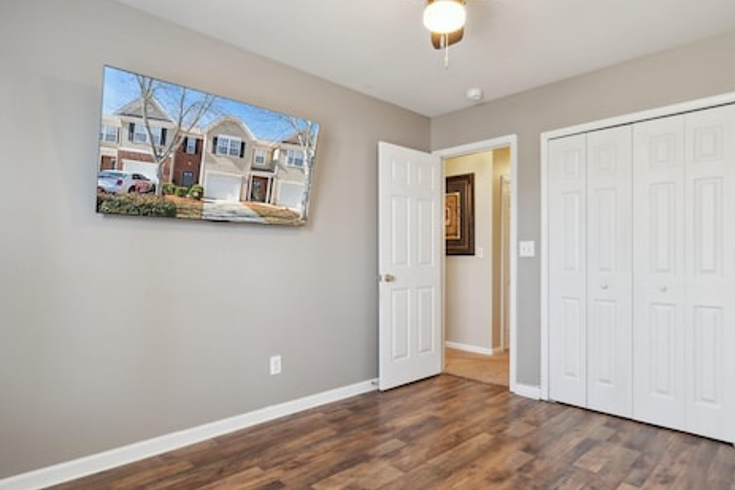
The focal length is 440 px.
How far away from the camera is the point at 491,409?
3140mm

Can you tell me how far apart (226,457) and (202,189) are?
1.58m

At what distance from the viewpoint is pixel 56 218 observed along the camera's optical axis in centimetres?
234

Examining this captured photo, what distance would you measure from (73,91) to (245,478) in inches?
86.5

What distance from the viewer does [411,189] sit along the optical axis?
156 inches

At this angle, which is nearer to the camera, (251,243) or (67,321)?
(67,321)

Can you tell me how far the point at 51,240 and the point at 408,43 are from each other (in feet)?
7.66

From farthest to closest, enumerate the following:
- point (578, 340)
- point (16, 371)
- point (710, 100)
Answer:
point (578, 340) → point (710, 100) → point (16, 371)

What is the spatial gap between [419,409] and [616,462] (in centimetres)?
135

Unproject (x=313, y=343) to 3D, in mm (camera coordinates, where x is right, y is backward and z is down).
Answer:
(-407, -3364, 770)

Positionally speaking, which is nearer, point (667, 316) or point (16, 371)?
point (16, 371)

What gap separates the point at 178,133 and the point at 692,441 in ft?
11.7

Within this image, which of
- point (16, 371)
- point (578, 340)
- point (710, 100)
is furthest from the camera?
point (578, 340)

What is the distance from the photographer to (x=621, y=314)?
2.97m

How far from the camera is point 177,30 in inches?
110

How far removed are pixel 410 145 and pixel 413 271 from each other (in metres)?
1.22

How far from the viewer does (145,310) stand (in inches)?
102

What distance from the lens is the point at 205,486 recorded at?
7.20ft

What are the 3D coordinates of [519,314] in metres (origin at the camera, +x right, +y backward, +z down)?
(1.29, -3.54, 0.59)

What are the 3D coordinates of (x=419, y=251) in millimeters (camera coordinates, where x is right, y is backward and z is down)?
(494, -3978, 68)

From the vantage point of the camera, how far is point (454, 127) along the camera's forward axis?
4146mm

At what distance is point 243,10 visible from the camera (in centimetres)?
261
